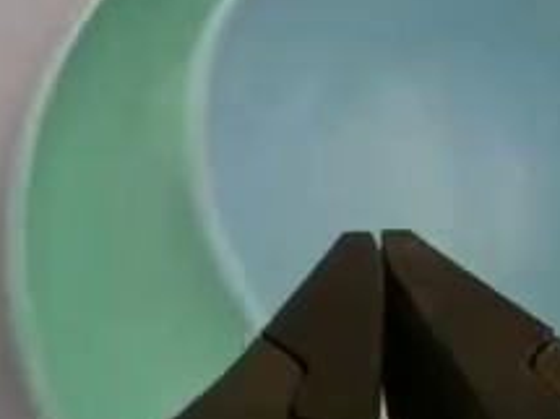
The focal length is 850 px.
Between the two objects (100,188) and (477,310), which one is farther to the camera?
(100,188)

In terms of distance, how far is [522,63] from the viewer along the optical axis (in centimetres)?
25.7

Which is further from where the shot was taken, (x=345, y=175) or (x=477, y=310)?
(x=345, y=175)

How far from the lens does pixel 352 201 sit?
267mm

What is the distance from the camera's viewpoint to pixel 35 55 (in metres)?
0.267

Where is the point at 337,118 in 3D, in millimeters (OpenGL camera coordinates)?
(18, 29, -267)

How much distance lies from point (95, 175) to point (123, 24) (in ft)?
0.151

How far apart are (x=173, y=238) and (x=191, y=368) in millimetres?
39

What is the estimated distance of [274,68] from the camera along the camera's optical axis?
0.819 ft

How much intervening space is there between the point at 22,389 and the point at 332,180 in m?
0.109

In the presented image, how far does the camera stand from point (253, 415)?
0.063m

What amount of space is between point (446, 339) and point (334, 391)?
1.4cm

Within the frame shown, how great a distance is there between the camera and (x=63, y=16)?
0.273m

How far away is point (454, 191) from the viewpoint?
27.3cm

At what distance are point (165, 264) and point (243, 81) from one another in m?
0.061

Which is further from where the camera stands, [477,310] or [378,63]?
[378,63]

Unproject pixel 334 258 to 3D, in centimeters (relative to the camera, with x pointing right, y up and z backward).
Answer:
(0.6, -0.5, -9.6)

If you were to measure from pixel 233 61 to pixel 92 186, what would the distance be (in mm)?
57

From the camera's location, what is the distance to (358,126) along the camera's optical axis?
0.884ft

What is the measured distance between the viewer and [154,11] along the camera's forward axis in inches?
10.17

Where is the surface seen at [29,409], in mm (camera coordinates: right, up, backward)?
(-70, -56, -244)
